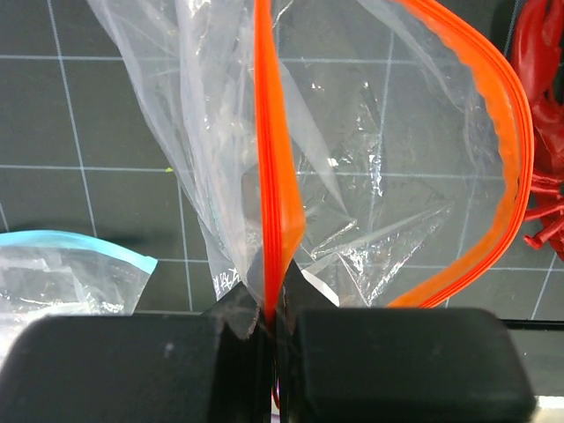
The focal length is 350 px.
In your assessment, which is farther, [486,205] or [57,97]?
[486,205]

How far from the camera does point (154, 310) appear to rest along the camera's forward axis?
0.436m

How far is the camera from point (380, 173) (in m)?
0.361

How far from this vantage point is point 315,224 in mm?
383

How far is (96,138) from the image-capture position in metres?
0.357

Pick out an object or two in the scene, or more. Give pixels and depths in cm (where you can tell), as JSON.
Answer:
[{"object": "food toy", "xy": [542, 88], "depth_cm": 29.6}, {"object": "zip-top bag", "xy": [369, 203], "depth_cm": 37.3}, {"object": "blue-edged bag", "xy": [71, 264], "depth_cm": 37.6}, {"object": "zipper", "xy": [278, 177]}]

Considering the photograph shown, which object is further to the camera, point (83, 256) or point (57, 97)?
point (83, 256)

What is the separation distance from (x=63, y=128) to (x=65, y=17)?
10.4 cm

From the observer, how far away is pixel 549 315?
42.0 cm

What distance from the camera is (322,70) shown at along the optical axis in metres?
0.326

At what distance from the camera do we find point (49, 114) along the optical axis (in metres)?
0.349

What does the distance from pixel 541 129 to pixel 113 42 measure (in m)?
0.401

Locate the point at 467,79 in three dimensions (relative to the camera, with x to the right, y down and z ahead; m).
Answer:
(0.175, -0.127, 0.325)

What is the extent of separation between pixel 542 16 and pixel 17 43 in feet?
1.538

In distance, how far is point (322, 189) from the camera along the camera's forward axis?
0.369 meters

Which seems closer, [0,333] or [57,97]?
[57,97]

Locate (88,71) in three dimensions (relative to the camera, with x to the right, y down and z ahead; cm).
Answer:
(-18.9, -13.8, 33.3)

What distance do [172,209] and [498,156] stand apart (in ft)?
1.145
